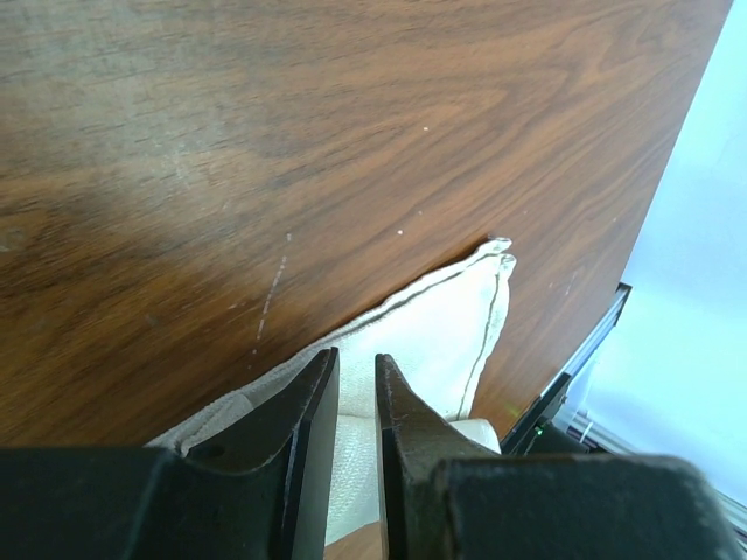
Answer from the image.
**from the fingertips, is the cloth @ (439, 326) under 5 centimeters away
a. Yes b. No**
b. No

